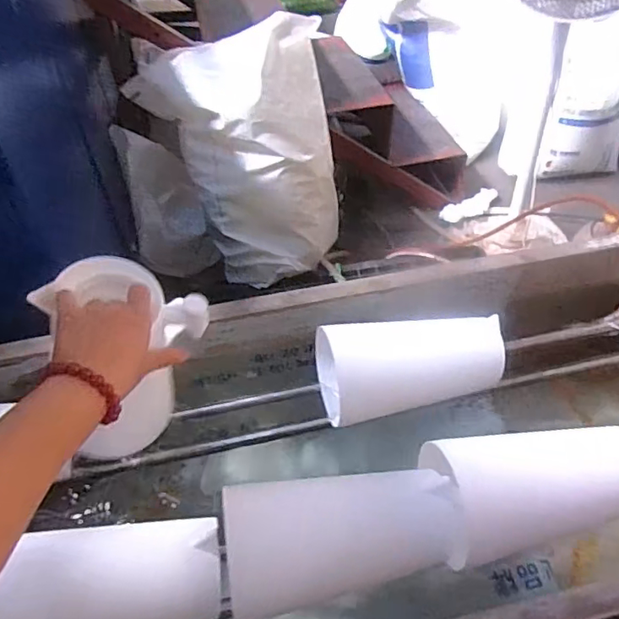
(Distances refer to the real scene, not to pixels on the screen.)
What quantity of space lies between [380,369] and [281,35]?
0.80 m

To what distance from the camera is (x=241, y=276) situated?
1303mm

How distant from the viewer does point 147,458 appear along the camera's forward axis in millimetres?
702

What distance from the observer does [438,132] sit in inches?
66.77

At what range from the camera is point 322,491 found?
58.9cm

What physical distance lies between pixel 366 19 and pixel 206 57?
3.253 feet

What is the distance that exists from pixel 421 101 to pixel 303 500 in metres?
1.62

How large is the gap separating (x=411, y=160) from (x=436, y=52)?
43.1 centimetres

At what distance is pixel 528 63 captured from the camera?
1767 mm

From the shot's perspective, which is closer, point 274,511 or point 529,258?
point 274,511

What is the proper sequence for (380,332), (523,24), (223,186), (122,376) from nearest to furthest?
1. (122,376)
2. (380,332)
3. (223,186)
4. (523,24)

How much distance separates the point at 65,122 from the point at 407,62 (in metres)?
1.27

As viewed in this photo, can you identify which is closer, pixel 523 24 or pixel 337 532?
pixel 337 532

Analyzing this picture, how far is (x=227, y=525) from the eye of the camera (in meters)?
0.54

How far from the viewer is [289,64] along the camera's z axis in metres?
1.16

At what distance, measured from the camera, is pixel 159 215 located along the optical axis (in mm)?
1305

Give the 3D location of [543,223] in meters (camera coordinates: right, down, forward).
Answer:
(0.690, -0.255, 1.571)

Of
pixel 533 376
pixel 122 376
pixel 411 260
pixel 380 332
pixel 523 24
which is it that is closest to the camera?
pixel 122 376

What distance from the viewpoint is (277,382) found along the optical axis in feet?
2.92

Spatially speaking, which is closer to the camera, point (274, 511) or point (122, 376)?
point (122, 376)

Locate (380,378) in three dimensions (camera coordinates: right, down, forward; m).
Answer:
(0.091, 0.088, 0.693)

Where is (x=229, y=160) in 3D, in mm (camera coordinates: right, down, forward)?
(-177, -330, 1183)

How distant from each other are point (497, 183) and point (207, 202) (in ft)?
3.70
